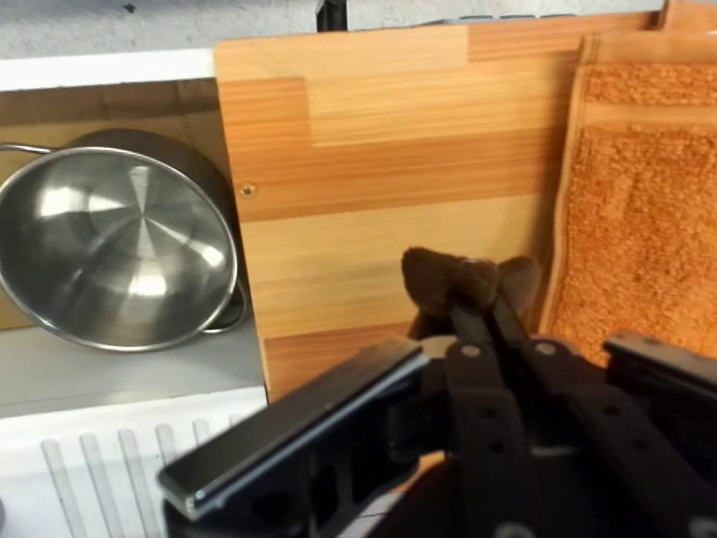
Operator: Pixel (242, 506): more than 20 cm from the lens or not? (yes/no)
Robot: no
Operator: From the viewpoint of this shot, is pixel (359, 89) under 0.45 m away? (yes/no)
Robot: yes
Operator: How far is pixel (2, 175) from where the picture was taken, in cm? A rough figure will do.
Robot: 32 cm or so.
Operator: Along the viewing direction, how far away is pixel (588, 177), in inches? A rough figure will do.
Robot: Close to 10 in.
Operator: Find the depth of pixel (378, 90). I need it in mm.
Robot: About 233 mm.
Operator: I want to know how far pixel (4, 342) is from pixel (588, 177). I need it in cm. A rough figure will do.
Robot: About 34 cm.
